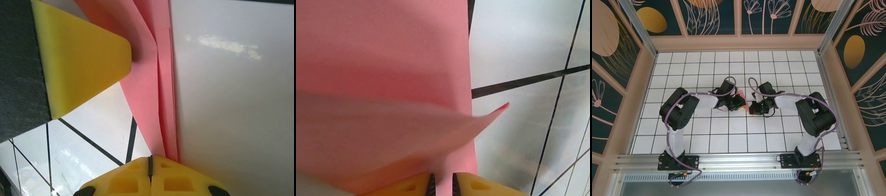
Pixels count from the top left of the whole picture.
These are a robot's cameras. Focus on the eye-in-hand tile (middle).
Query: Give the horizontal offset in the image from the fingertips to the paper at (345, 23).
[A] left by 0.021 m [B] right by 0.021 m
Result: A
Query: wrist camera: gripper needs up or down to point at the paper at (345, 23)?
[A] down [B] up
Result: B
